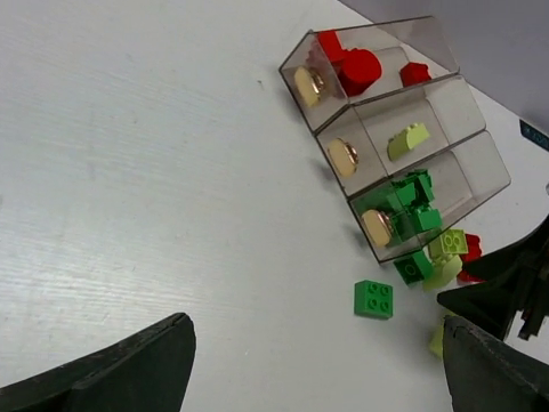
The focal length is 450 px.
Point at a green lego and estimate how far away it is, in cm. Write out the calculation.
Pixel: (372, 296)
Edges: (354, 299), (392, 299)
Apparent size = 392 - 354 = 38 px
Actual size ≈ 4.1 cm
Distance from the camera = focal length × actual size / apparent size = 450 × 4.1 / 38 = 48.6 cm
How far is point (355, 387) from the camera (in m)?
0.44
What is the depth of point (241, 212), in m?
0.41
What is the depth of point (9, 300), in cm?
29.9
